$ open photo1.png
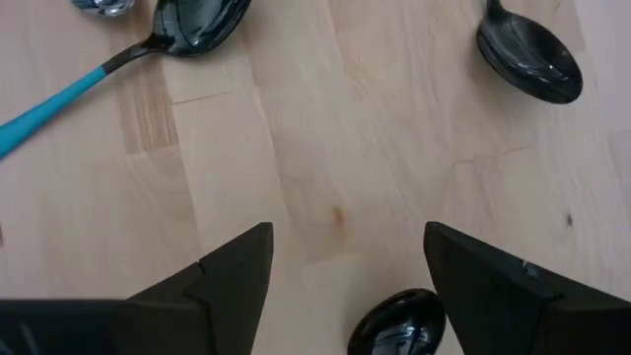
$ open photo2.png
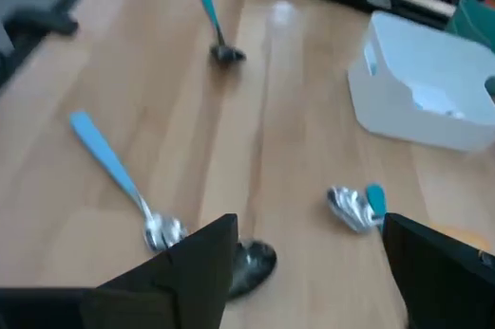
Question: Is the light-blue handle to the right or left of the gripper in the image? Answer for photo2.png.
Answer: left

